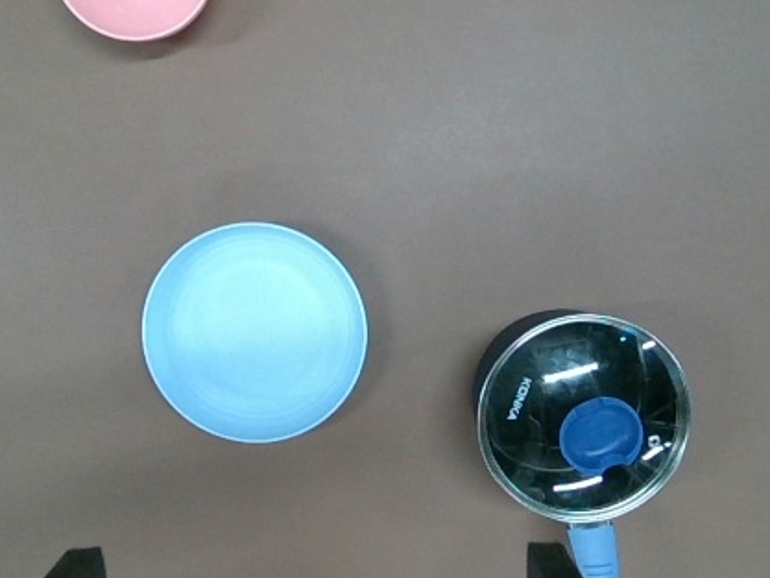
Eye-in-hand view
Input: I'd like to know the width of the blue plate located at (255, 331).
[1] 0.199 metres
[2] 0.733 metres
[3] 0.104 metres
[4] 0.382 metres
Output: 1
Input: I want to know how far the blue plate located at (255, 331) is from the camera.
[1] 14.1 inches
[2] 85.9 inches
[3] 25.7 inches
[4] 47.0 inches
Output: 3
